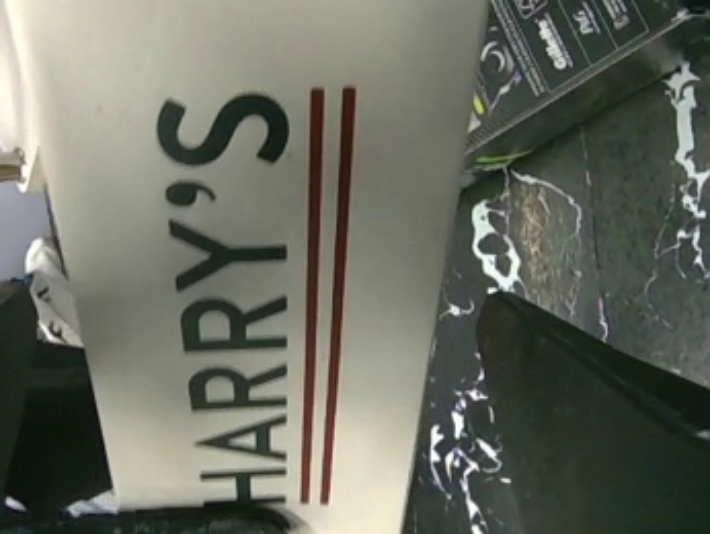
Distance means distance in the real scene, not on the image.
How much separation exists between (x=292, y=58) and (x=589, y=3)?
211 mm

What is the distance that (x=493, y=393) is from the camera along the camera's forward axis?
14.5 centimetres

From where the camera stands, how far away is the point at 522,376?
0.13m

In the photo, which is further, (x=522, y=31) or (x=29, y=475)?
(x=522, y=31)

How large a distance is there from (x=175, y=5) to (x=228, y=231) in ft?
0.11

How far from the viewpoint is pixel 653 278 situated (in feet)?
1.11

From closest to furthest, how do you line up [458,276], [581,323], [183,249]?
[183,249]
[581,323]
[458,276]

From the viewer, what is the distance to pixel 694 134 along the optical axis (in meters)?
0.32

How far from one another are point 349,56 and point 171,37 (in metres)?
0.02

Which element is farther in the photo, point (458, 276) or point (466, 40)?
point (458, 276)

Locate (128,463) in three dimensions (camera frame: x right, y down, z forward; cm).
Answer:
(-4.1, 3.5, 14.3)

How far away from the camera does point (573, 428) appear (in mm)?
110

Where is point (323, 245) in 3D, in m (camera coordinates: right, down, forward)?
(-0.005, -0.003, 0.115)

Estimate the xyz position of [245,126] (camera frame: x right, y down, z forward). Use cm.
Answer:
(-1.4, -1.8, 10.0)

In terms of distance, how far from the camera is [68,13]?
0.09m

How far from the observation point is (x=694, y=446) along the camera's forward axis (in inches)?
3.23

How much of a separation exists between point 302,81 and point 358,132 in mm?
10

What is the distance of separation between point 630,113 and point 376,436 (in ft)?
0.77

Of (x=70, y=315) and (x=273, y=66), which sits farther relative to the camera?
(x=70, y=315)

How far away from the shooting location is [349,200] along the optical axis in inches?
4.33

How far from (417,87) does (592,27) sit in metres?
0.20

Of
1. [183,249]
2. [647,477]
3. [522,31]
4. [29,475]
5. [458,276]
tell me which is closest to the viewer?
[647,477]

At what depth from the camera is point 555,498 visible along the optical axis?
117 millimetres
